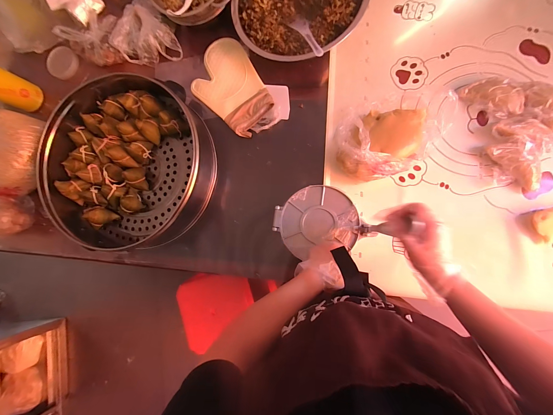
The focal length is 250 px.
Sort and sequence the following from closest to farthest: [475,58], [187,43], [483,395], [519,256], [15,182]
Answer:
[483,395], [519,256], [475,58], [15,182], [187,43]

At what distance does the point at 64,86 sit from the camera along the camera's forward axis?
81.8cm

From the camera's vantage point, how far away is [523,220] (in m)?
0.547

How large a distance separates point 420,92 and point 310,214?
0.408 m

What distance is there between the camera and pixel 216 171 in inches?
27.52

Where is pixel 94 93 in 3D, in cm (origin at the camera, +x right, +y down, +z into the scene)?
(-51.8, -32.4, 70.4)

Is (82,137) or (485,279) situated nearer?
(485,279)

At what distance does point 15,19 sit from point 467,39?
4.176 feet

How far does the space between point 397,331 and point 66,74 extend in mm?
1125

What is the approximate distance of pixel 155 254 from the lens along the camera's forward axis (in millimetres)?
733

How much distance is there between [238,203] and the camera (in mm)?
688

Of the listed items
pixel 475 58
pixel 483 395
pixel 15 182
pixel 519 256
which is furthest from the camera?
pixel 15 182

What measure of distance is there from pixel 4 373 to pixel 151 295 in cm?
93.2

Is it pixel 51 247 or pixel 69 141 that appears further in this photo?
pixel 51 247

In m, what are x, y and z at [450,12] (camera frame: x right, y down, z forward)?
(0.431, -0.482, 0.613)

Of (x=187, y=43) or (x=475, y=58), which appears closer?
(x=475, y=58)

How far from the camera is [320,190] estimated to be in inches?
24.57

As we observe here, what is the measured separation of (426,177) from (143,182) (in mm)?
760

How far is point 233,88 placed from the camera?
26.97 inches

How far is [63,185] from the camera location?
694 mm

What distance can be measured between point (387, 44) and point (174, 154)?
64.8cm

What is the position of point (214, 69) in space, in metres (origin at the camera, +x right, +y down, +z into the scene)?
(-0.174, -0.388, 0.698)

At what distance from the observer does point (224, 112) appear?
686mm
